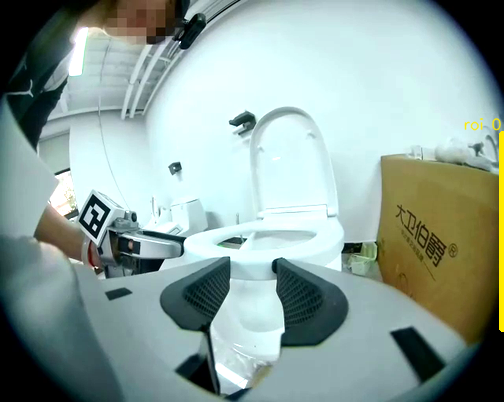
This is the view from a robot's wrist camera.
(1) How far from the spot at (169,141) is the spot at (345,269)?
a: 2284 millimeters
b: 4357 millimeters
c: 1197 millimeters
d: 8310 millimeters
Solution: a: 2284 millimeters
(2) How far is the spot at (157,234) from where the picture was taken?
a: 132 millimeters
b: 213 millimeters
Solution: b: 213 millimeters
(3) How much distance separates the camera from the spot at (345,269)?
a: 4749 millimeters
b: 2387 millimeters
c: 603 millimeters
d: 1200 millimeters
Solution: c: 603 millimeters
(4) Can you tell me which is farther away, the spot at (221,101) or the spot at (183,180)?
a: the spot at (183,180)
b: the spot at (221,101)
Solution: a: the spot at (183,180)
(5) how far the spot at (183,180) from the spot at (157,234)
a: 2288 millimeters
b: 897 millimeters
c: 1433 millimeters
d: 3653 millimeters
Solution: c: 1433 millimeters
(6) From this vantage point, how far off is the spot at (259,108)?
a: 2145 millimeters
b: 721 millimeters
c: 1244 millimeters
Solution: b: 721 millimeters
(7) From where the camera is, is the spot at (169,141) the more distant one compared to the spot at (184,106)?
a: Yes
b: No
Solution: a: Yes
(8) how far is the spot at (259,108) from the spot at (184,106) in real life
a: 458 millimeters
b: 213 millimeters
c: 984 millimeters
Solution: c: 984 millimeters
